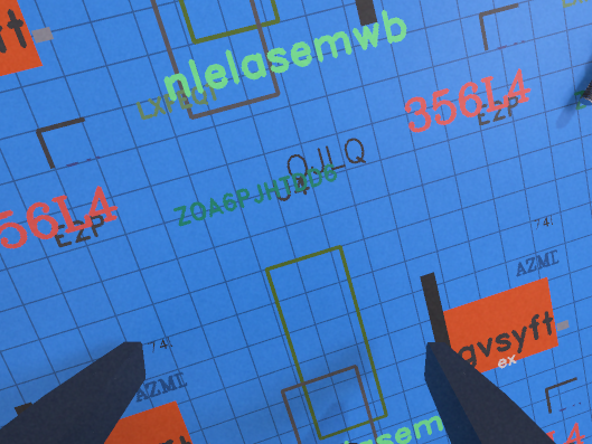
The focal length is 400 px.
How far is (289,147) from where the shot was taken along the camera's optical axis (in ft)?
0.473

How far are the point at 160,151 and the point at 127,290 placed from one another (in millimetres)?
51

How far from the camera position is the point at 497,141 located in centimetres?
15.1

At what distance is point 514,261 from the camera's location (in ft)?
0.521

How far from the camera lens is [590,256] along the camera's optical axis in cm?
16.2

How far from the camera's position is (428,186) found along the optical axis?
151 millimetres

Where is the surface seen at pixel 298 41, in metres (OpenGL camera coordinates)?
(0.001, 0.061, -0.139)

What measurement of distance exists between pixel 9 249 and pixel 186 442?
9.4cm

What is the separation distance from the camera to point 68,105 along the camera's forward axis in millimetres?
136

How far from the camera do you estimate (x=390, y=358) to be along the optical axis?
0.160m

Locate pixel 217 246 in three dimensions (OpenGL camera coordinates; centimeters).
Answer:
(-2.8, -0.9, -14.7)

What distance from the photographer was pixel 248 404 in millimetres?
158

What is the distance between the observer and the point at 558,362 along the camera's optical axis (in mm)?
168

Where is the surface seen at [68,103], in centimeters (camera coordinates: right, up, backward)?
(-7.3, 3.8, -13.6)
